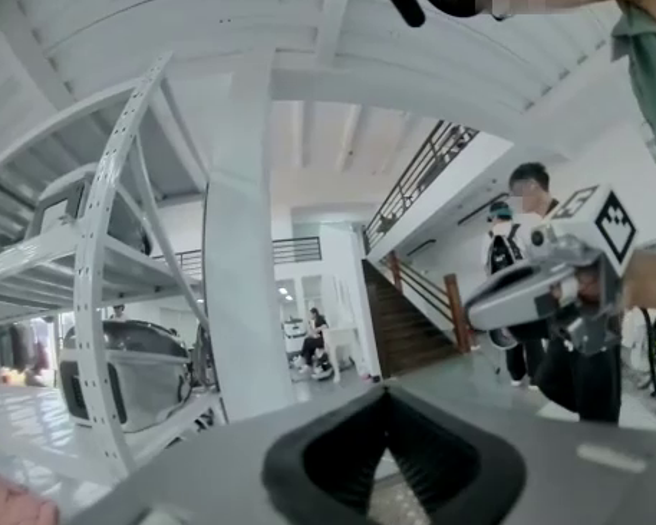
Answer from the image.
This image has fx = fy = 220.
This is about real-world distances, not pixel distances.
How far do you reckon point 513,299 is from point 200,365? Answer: ~101.0 centimetres
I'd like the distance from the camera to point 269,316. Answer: ~78.1 centimetres
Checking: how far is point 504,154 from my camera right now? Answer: ~218.1 centimetres
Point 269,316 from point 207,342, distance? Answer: ~31.2 centimetres
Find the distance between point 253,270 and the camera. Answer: ~81.8 centimetres
